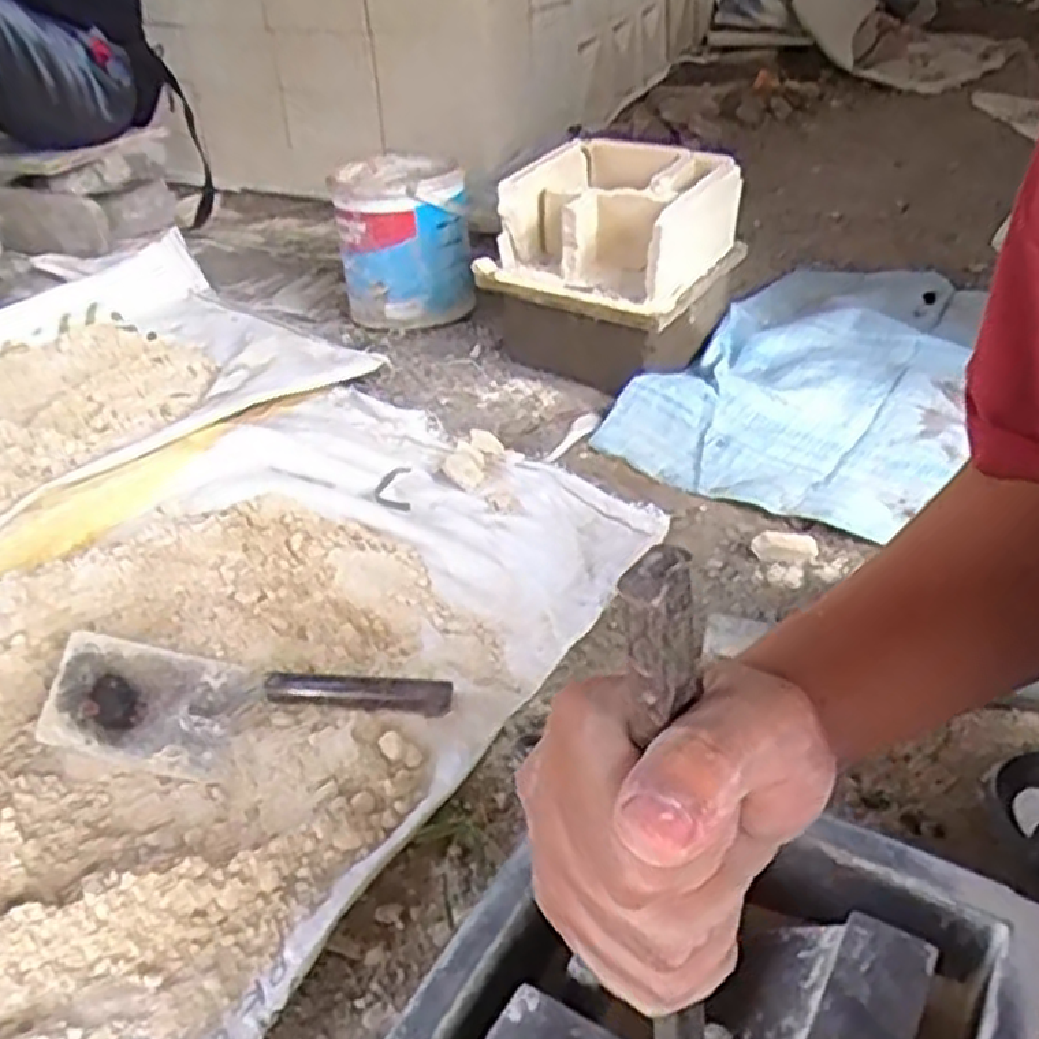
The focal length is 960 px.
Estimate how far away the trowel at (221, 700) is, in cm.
70.6
